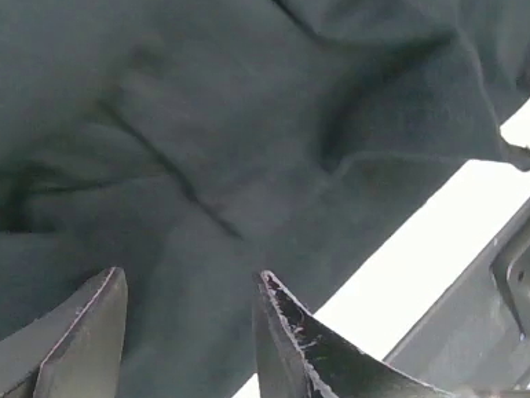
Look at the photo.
How far forward is the black cloth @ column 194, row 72, measured from the fingertips along where the gripper points?
Answer:
Something like 6.2 cm.
aligned with the black cloth within 1 cm? True or false?
Answer:
false
